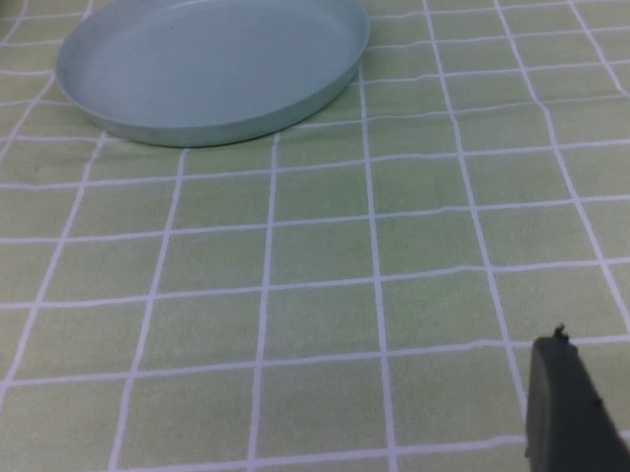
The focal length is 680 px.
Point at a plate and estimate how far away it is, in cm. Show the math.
Location: (210, 59)
Opposite edges: (60, 88), (369, 29)
Apparent size = sqrt((369 - 60)**2 + (88 - 29)**2) = 315 px
True size ~ 18.5 cm
Depth = focal length * true size / apparent size = 680 * 18.5 / 315 = 39.9 cm
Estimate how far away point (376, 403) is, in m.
0.248
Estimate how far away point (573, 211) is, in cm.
31.3
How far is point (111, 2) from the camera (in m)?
0.461
